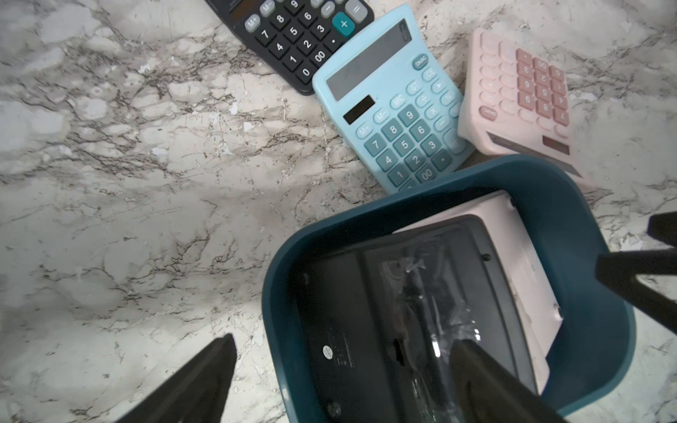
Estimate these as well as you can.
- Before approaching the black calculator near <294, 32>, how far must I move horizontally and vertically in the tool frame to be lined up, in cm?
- Left: 4.6 centimeters, up: 13.3 centimeters.
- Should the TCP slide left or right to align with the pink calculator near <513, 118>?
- Right.
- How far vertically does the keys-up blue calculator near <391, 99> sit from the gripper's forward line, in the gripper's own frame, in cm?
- Up: 7.9 centimeters.
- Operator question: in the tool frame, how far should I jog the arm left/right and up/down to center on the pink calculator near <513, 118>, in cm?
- Right: 15.8 centimeters, up: 6.4 centimeters.
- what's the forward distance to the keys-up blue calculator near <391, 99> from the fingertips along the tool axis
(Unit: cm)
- 18.9 centimeters.
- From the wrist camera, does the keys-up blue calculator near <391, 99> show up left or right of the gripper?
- Right.
